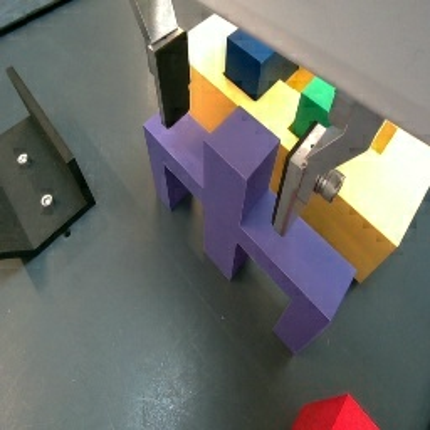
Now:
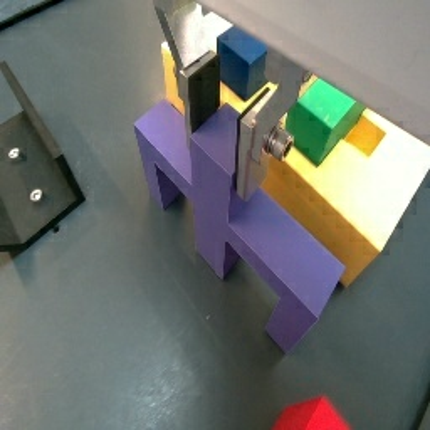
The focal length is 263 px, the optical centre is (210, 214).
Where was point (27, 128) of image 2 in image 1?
[35, 133]
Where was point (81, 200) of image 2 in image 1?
[92, 204]
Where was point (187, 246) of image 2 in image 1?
[199, 247]
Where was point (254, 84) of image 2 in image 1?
[265, 84]
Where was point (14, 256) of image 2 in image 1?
[26, 262]
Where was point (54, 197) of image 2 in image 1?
[65, 201]
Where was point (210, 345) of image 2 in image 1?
[227, 345]
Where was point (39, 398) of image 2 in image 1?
[57, 404]
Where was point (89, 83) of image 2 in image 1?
[95, 85]
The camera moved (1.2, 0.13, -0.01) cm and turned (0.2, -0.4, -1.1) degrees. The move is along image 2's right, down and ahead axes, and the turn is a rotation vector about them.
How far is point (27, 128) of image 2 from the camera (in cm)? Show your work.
In image 1: (35, 133)
Lens distortion: small, but non-square pixels can throw off triangulation
Estimated depth ≈ 27.2 cm
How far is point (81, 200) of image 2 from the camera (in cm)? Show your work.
In image 1: (92, 204)
Lens distortion: small
With the camera's turn undone = (92, 204) rotated by (-0.2, 0.4, 1.1) degrees = (94, 203)
Disparity in x = 94 - 81 = 13 px
Pixels from centre = 94 - 210 = -116 px
Depth = (focal length · move right - pixels from centre · move ahead) / disparity = (263 · 1.2 - (-116) · (-0.01)) / 13 = (315.6 - 1.16) / 13 = 314.44 / 13 = 24.2 cm
